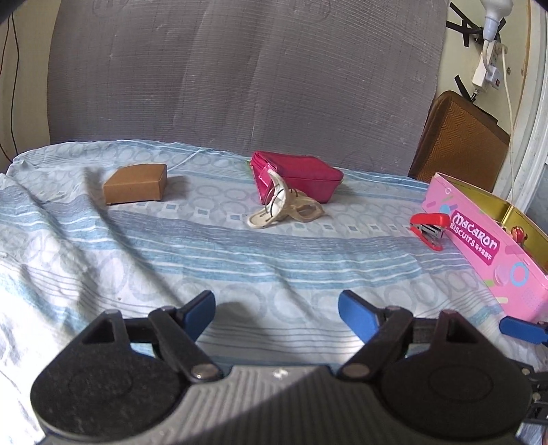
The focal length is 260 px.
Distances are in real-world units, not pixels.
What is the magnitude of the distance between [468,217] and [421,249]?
0.353ft

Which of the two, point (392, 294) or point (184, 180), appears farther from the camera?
point (184, 180)

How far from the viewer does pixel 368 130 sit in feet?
1.453

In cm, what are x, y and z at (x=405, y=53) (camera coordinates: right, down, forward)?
(23.9, -34.7, 35.2)

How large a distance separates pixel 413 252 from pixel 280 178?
17.4 centimetres

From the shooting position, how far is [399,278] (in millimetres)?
222

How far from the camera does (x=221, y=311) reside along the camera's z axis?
15.7 centimetres

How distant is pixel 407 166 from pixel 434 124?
116 mm

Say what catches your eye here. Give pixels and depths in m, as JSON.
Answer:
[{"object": "brown cardboard box", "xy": [135, 184], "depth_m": 0.226}, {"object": "blue patterned sheet", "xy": [171, 257], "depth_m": 0.186}, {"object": "magenta pouch", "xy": [301, 176], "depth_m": 0.284}, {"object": "grey cloth backdrop", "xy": [240, 68], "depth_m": 0.348}, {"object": "pink Macaron biscuit tin", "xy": [486, 246], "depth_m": 0.253}, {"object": "cream clothes peg", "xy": [286, 207], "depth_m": 0.257}]

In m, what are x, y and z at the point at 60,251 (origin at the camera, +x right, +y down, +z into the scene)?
(-0.168, 0.013, 0.142)

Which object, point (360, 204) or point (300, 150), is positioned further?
point (300, 150)

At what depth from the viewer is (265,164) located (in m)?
0.280

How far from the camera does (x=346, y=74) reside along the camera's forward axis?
374 mm

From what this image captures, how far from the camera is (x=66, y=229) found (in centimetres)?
17.2

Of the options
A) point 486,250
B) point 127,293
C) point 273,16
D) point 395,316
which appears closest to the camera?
point 395,316

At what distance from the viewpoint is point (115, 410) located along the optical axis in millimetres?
39

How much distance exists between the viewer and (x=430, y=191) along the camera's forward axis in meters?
0.392

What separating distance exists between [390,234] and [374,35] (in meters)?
0.360
